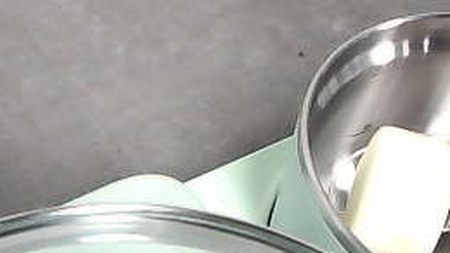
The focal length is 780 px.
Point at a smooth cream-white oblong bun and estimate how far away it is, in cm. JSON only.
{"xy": [402, 198], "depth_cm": 32.7}
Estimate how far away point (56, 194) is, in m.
0.46
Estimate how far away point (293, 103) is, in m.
0.51
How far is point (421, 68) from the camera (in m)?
0.35
